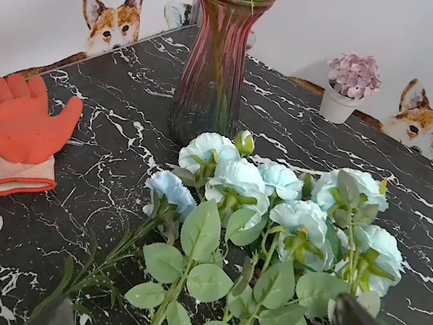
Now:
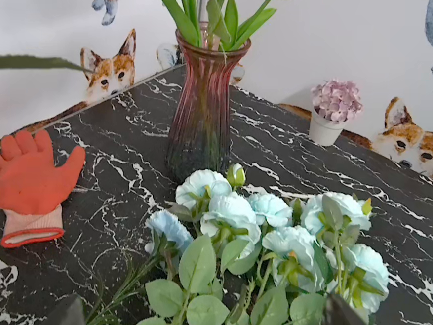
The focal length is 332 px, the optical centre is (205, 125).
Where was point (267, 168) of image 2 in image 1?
[275, 140]
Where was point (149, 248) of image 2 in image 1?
[147, 209]
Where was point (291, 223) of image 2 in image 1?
[301, 197]
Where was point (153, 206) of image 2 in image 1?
[153, 167]
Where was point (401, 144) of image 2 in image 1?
[413, 129]
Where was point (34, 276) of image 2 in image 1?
[20, 228]
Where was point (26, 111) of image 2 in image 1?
[20, 57]
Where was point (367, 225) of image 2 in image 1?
[384, 206]
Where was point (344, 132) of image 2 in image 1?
[356, 112]
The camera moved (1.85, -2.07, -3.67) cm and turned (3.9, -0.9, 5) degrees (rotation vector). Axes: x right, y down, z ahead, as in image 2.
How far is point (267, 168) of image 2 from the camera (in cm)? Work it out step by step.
Match in image 1: (275, 140)
Lens distortion: small
With the camera's turn undone = (275, 140) rotated by (-3.9, 0.9, -5) degrees = (283, 156)
Disparity in x = 283 - 267 = 16 px
Pixels from centre = 283 - 205 = 78 px
Depth = (focal length × move right - pixels from centre × move ahead) / disparity = (332 × 1.85 - 78 × (-3.67)) / 16 = (614.2 - (-286.26)) / 16 = 900.46 / 16 = 56.3 cm
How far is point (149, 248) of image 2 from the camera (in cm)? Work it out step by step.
Match in image 1: (147, 209)
Lens distortion: small, but non-square pixels can throw off triangulation
Depth ≈ 39.7 cm
